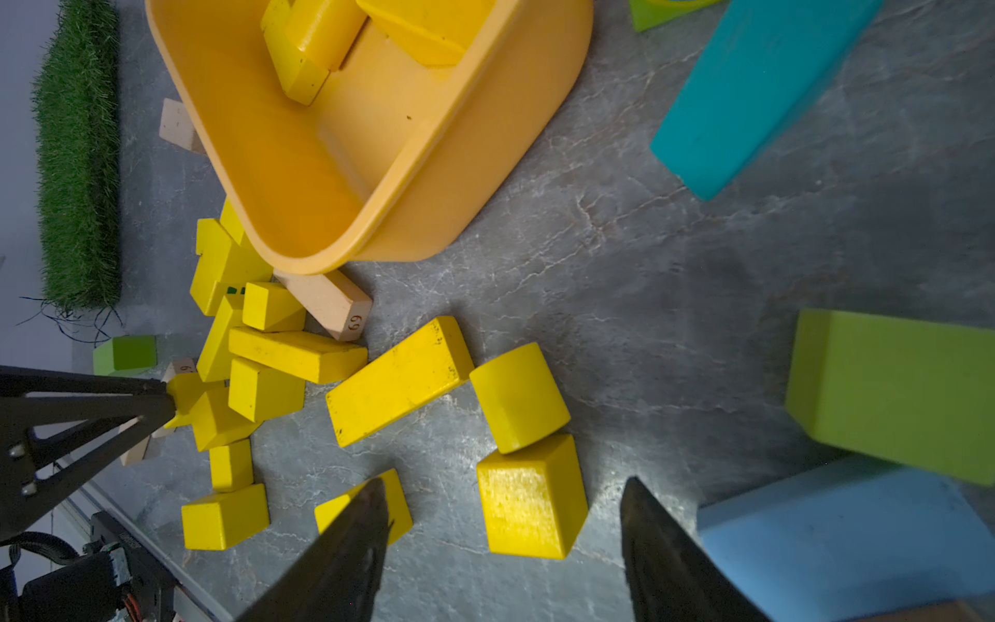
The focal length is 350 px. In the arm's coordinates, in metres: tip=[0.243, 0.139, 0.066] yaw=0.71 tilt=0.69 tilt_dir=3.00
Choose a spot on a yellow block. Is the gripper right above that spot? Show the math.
Yellow block: at (426, 366)
Spot straight below the gripper: (539, 464)
Gap right in the picture ≈ -0.061 m
Gap up in the picture ≈ 0.026 m
Picture right, in the arm's axes = (cos(yaw), sin(yaw)) = (cos(0.71), sin(0.71)) = (0.758, 0.652)
Picture up, in the arm's axes = (-sin(yaw), cos(yaw)) = (-0.652, 0.758)
Move = gap right × picture right + gap up × picture up = -0.061 × (0.758, 0.652) + 0.026 × (-0.652, 0.758) = (-0.063, -0.020) m
Target = tip + move = (0.243, 0.139) + (-0.063, -0.020) = (0.180, 0.119) m
Distance to move = √((-0.063)² + (-0.020)²) = 0.066 m
Lined up (within 0.02 m)? 0.066 ≥ 0.02, so no
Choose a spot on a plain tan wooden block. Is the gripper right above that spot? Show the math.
Plain tan wooden block: at (329, 294)
Spot straight below the gripper: (539, 464)
Gap right in the picture ≈ -0.131 m
Gap up in the picture ≈ 0.058 m
Picture right, in the arm's axes = (cos(yaw), sin(yaw)) = (cos(0.71), sin(0.71)) = (0.758, 0.652)
Picture up, in the arm's axes = (-sin(yaw), cos(yaw)) = (-0.652, 0.758)
Move = gap right × picture right + gap up × picture up = -0.131 × (0.758, 0.652) + 0.058 × (-0.652, 0.758) = (-0.137, -0.041) m
Target = tip + move = (0.243, 0.139) + (-0.137, -0.041) = (0.106, 0.098) m
Distance to move = √((-0.137)² + (-0.041)²) = 0.143 m
Lined up (within 0.02 m)? 0.143 ≥ 0.02, so no
